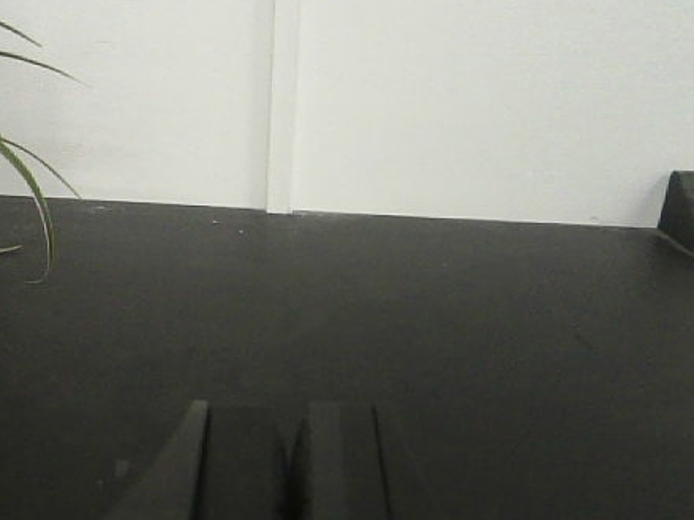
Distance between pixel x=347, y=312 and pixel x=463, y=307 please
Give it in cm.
around 9.8 centimeters
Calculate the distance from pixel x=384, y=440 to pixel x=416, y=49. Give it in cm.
around 75.4 centimeters
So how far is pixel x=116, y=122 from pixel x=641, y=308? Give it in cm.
around 54.2 centimeters
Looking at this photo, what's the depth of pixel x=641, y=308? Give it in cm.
around 67.4 centimeters
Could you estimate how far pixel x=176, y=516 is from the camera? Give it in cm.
around 8.8 centimeters
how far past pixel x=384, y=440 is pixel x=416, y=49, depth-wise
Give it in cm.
around 71.1 centimeters
